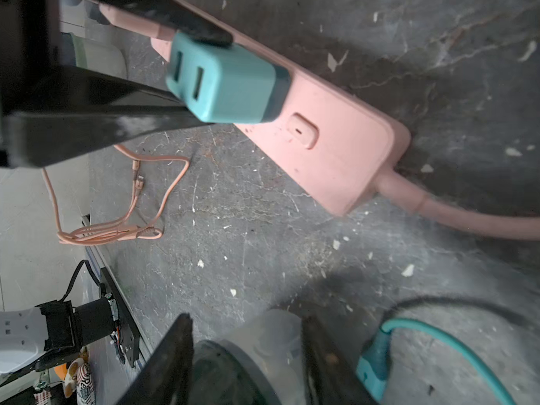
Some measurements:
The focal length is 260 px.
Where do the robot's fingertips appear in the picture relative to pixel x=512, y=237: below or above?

below

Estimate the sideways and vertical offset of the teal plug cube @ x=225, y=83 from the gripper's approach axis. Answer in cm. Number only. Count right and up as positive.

(-1.1, 7.2)

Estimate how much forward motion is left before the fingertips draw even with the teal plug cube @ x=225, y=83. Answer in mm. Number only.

46

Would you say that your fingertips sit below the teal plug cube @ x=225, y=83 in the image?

yes

